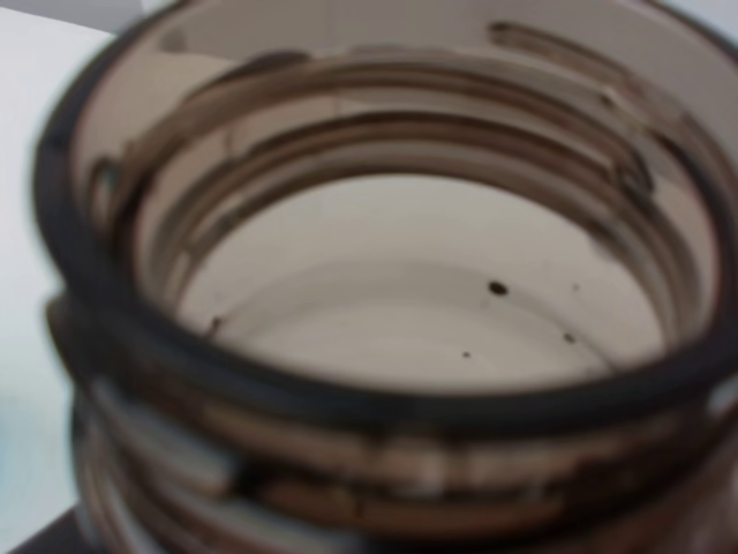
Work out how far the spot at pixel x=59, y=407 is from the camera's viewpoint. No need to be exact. about 27 centimeters
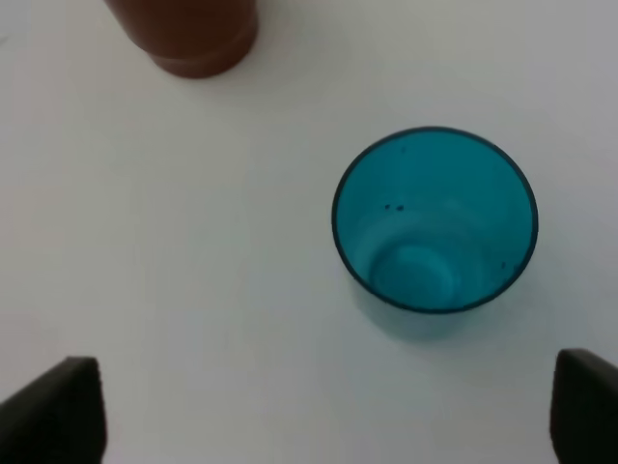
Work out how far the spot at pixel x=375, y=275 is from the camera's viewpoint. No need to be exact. about 29 centimeters
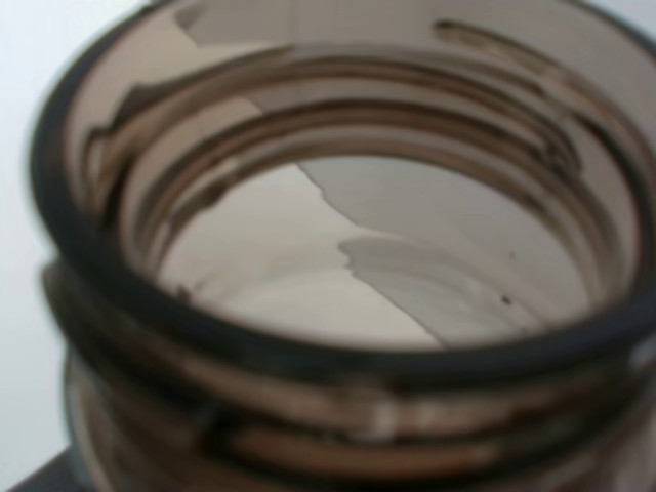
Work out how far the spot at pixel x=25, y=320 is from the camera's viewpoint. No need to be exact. about 30 centimeters
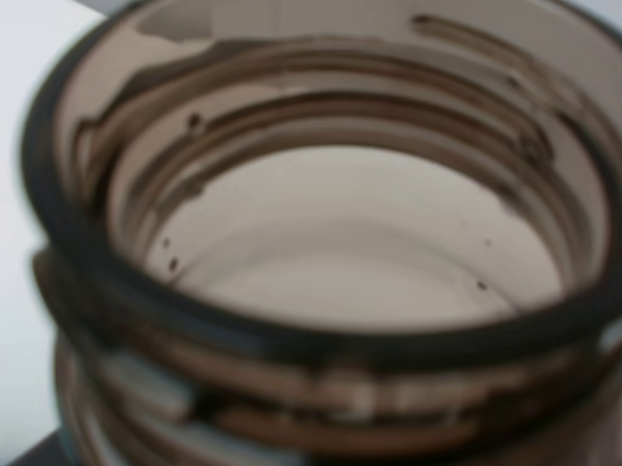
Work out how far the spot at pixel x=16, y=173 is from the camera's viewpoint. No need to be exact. about 33 centimeters
